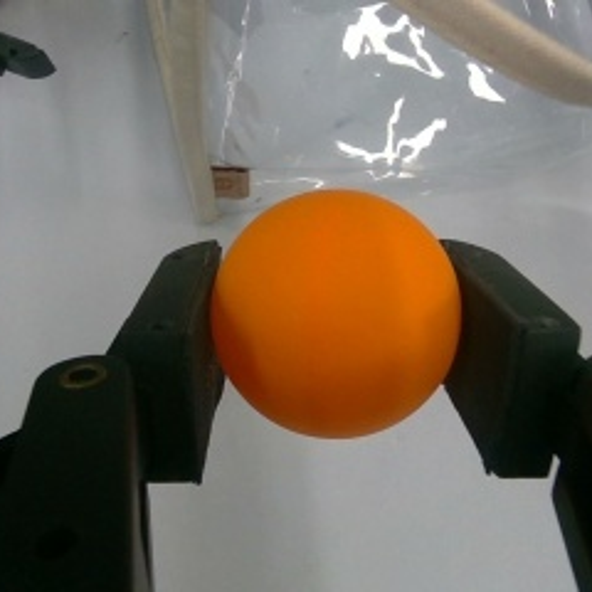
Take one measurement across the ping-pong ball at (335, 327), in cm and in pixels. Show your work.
Physical size ≈ 4.4 cm
Edge pixels: (335, 191), (335, 437)
Size in pixels = 437 - 191 = 246 px
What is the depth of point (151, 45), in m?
0.312
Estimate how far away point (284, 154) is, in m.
0.299
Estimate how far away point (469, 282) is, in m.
0.093
